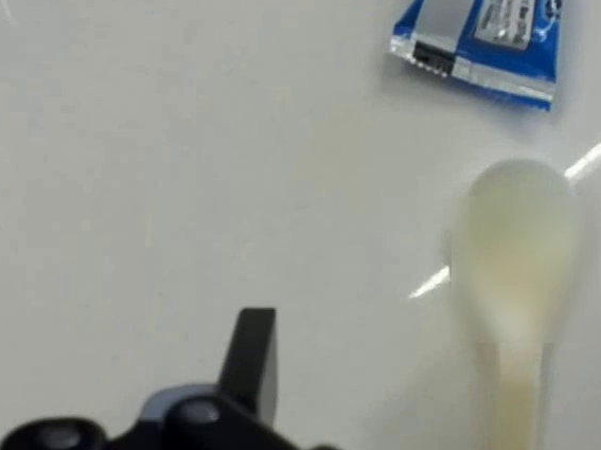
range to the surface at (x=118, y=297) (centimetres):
21.3
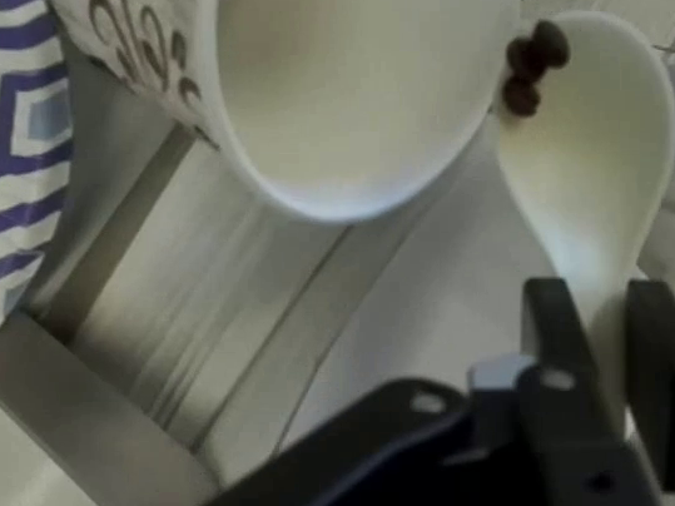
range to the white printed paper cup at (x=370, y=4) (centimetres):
23.3
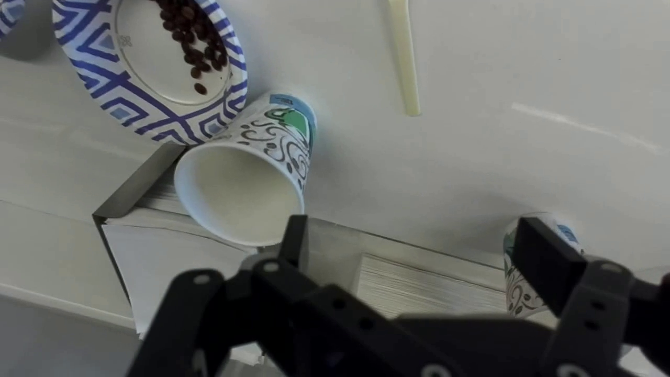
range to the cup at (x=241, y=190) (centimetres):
30.7
